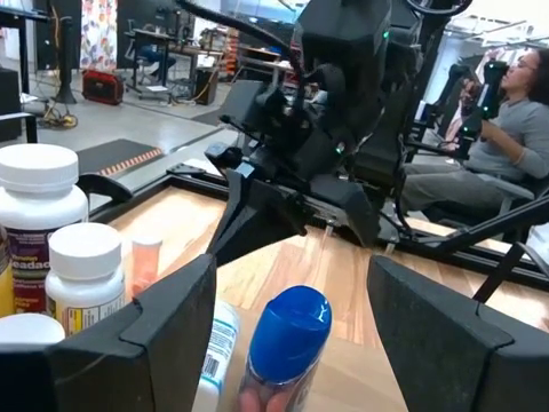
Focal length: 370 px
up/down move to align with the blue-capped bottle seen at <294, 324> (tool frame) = Down by 74 mm
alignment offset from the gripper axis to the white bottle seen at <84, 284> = Left by 125 mm, then down by 69 mm
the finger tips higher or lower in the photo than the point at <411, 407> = Higher
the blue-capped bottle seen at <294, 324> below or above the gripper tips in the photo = Below
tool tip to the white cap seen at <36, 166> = 211 mm
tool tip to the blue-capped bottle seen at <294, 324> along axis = 74 mm
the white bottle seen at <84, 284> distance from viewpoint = 232 mm
